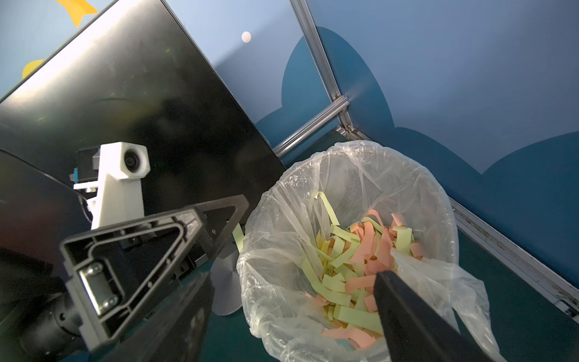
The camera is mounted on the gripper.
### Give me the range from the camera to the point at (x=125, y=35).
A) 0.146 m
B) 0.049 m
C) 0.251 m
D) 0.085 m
C

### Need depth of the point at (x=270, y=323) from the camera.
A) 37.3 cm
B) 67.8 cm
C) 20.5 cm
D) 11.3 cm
C

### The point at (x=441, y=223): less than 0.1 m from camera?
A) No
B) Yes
A

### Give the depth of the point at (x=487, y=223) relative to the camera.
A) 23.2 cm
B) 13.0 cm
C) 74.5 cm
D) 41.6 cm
D

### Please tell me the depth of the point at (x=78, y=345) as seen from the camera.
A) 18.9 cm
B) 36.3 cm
A

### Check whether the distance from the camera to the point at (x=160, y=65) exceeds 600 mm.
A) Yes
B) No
B

